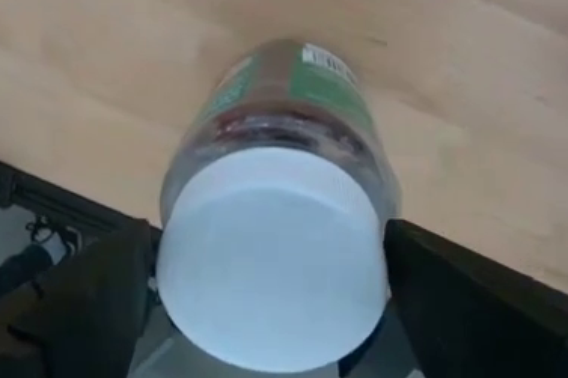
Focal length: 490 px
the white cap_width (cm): 4.3
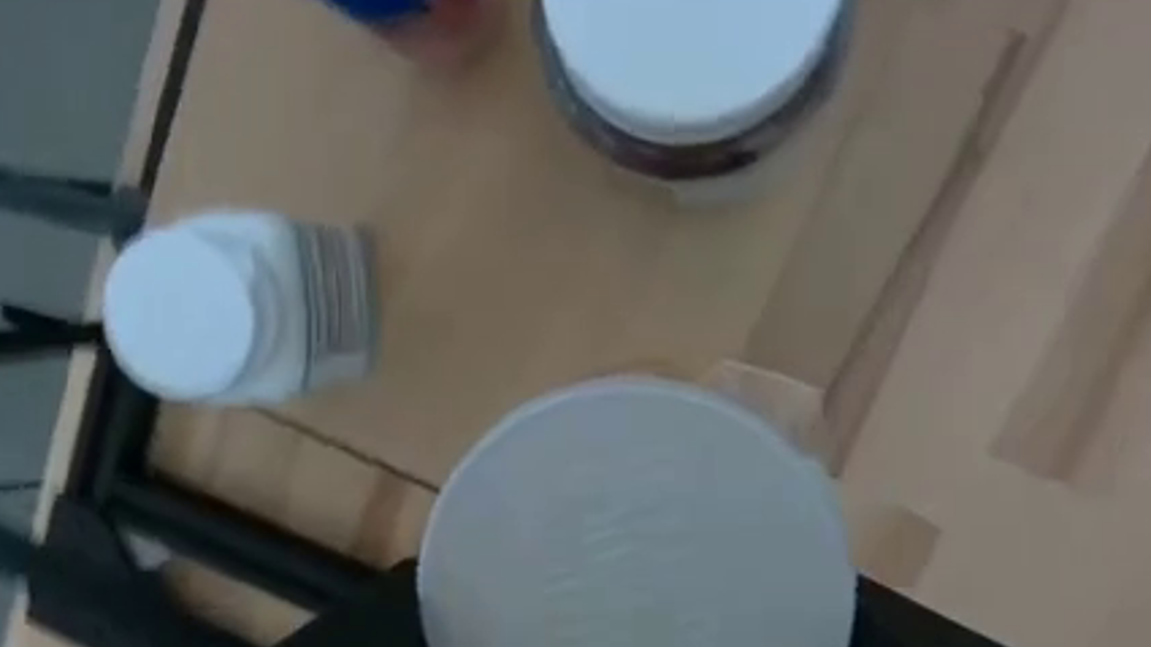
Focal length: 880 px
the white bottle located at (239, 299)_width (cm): 4.6
